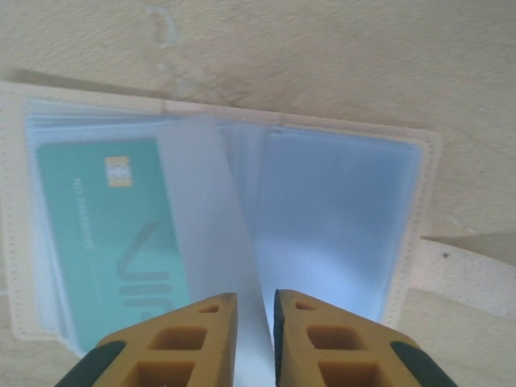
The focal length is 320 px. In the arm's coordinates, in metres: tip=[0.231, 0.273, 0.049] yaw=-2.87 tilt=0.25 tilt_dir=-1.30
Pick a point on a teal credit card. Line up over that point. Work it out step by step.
Teal credit card: pixel (122, 273)
Where the gripper would land: (258, 271)
Error right in the image ~ -0.052 m
Error up in the image ~ -0.002 m
Image right, in the arm's axes = (cos(yaw), sin(yaw)) = (cos(-2.87), sin(-2.87)) = (-0.963, -0.268)
Image up, in the arm's axes = (-sin(yaw), cos(yaw)) = (0.268, -0.963)
Move = error right * image right + error up * image up = -0.052 * (-0.963, -0.268) + (-0.002) * (0.268, -0.963) = (0.050, 0.016) m
Target = tip + move = (0.231, 0.273) + (0.050, 0.016) = (0.281, 0.289) m
Length of the move = sqrt(0.050**2 + 0.016**2) = 0.052 m
Lined up before moving (within 0.02 m)? 0.052 >= 0.02, so no
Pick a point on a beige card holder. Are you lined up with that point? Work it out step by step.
Beige card holder: pixel (14, 94)
Where the gripper would land: (258, 271)
Error right in the image ~ -0.089 m
Error up in the image ~ 0.064 m
Image right, in the arm's axes = (cos(yaw), sin(yaw)) = (cos(-2.87), sin(-2.87)) = (-0.963, -0.268)
Image up, in the arm's axes = (-sin(yaw), cos(yaw)) = (0.268, -0.963)
Move = error right * image right + error up * image up = -0.089 * (-0.963, -0.268) + 0.064 * (0.268, -0.963) = (0.103, -0.038) m
Target = tip + move = (0.231, 0.273) + (0.103, -0.038) = (0.334, 0.235) m
Length of the move = sqrt(0.103**2 + (-0.038)**2) = 0.110 m
Lined up (within 0.02 m)? 0.110 >= 0.02, so no
